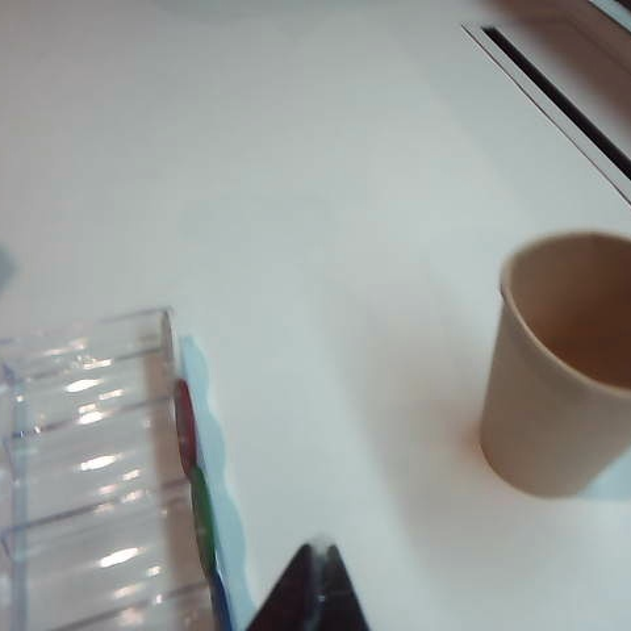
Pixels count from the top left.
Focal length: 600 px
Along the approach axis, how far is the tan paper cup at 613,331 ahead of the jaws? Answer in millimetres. Looking down the gripper's axis, the fingertips are behind the tan paper cup at 613,331 by 141 mm.
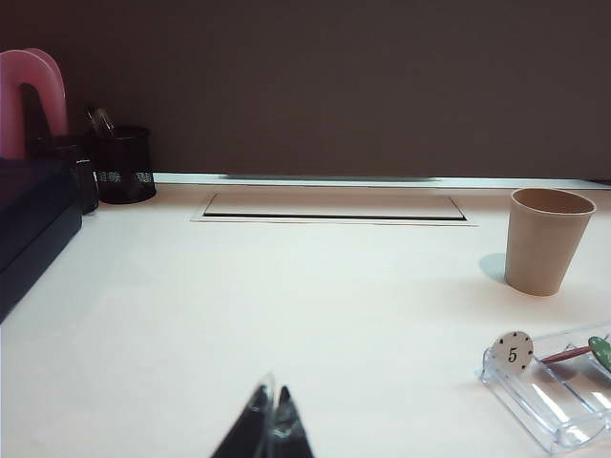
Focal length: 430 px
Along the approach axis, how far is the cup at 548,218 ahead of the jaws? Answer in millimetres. Looking down the gripper's axis, the fingertips are behind the cup at 548,218 by 289 mm.
